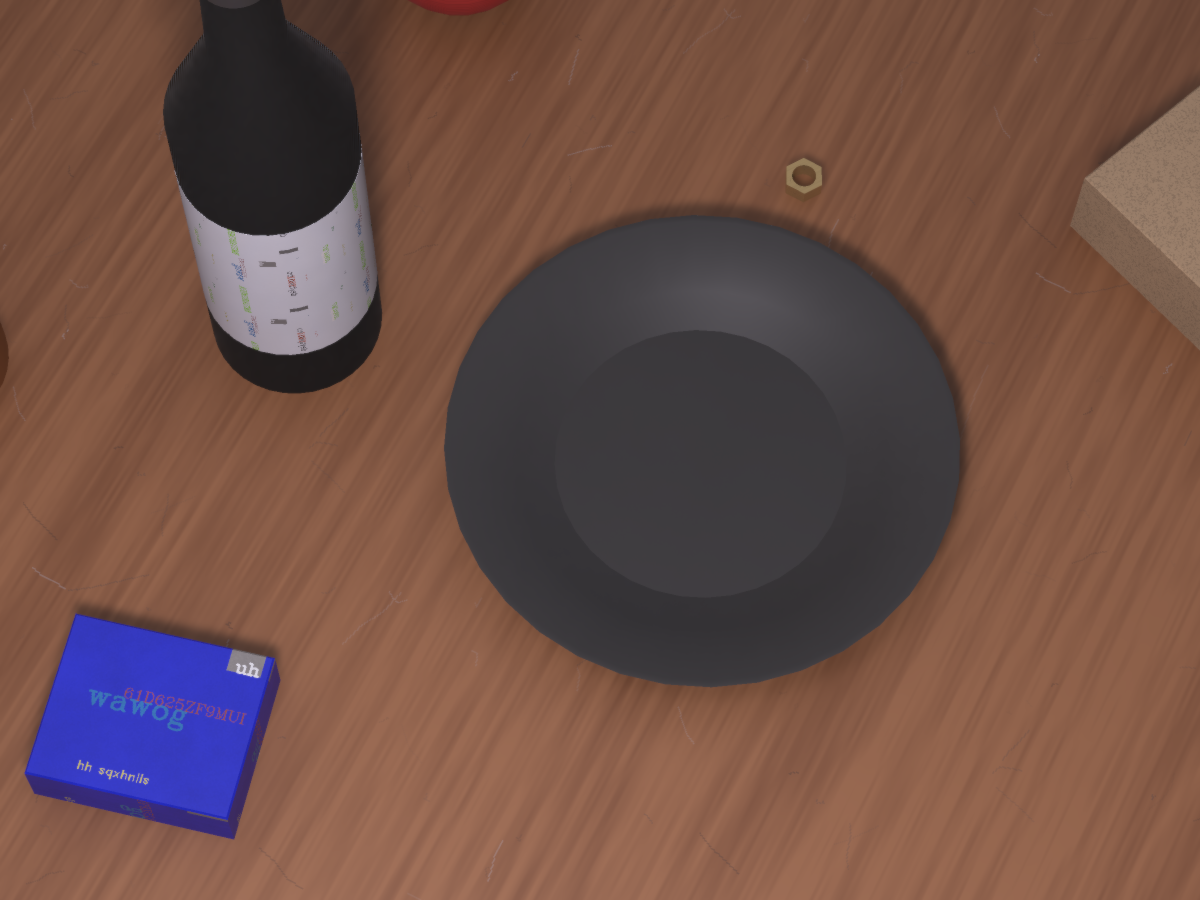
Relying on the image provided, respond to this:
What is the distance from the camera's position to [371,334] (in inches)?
55.33

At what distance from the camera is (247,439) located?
1.40 meters

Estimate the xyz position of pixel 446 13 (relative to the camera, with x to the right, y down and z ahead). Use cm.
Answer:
(-7.0, -20.0, 146.1)

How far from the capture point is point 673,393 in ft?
4.61

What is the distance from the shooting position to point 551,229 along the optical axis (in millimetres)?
1444

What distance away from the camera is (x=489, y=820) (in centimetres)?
133.1

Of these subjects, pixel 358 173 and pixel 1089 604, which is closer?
pixel 358 173

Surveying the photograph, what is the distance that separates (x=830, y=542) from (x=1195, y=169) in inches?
9.18

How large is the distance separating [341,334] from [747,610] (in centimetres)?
21.1

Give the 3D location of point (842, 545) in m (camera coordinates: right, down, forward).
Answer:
(0.105, 0.041, 1.374)

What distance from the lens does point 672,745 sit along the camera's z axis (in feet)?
4.41

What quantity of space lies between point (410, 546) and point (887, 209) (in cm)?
27.0

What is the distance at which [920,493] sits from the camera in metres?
1.37

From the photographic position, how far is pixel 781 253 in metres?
1.42

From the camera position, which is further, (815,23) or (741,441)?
(815,23)

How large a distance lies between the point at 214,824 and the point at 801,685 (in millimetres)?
255

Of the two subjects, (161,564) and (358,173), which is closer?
(358,173)

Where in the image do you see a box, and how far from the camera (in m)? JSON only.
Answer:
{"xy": [153, 726], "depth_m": 1.316}
